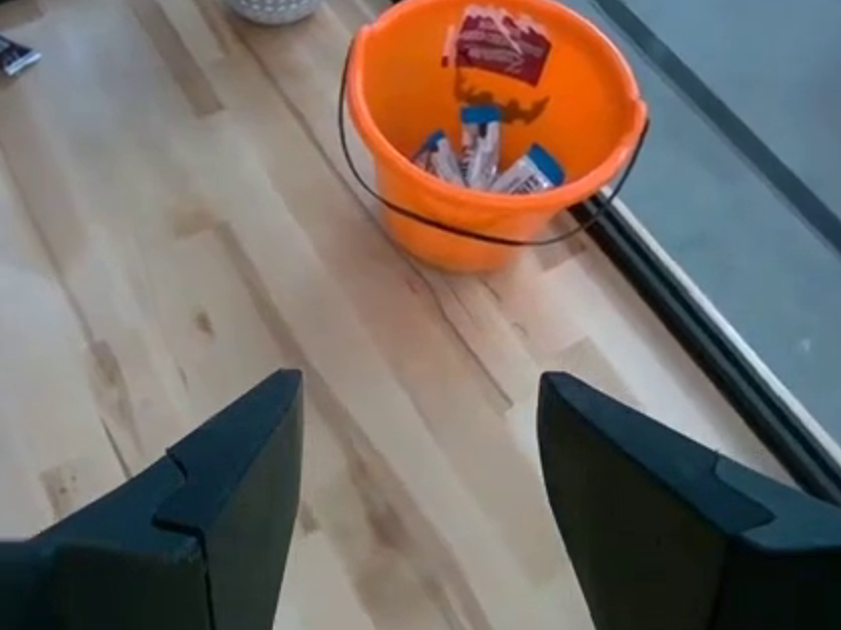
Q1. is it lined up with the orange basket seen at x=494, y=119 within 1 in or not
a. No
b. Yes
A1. a. No

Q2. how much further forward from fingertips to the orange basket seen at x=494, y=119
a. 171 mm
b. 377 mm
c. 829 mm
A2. b. 377 mm

